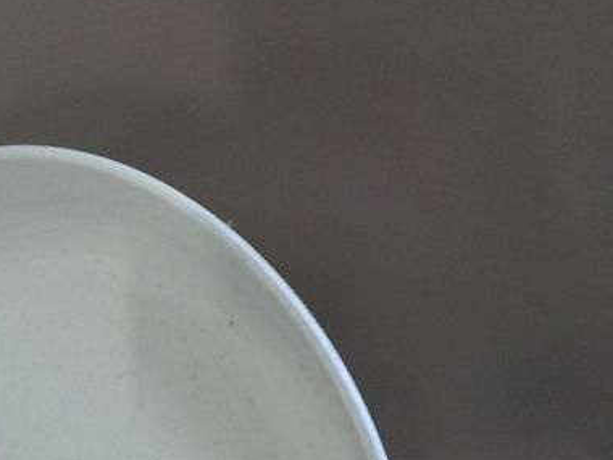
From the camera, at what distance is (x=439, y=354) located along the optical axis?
0.195 m

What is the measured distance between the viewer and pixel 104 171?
0.643 feet

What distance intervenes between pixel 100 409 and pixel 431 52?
0.132 meters

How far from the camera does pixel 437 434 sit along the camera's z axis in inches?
7.72

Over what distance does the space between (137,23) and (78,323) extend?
0.090 m

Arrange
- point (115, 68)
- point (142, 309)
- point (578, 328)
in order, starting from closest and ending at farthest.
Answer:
point (578, 328), point (142, 309), point (115, 68)

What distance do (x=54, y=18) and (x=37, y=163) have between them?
0.065 meters

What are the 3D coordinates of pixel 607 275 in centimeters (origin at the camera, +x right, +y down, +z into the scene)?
(7.3, 1.1, 17.8)

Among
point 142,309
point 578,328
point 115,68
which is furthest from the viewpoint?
point 115,68

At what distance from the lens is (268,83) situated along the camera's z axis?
0.211 meters

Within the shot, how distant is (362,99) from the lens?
200mm

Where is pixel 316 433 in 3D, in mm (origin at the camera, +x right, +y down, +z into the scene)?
(3, 50, 187)

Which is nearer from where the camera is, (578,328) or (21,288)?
(578,328)

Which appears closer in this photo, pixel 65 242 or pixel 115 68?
pixel 65 242

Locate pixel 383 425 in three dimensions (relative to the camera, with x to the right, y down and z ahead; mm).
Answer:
(21, 53, 202)

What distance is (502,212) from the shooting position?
0.614 feet

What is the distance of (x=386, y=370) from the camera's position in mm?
201

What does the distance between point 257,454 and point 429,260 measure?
0.067 meters

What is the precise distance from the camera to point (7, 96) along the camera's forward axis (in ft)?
0.808

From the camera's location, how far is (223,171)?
0.217m

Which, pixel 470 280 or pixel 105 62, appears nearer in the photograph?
pixel 470 280

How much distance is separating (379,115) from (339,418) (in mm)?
79

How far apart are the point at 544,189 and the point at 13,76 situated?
171 mm
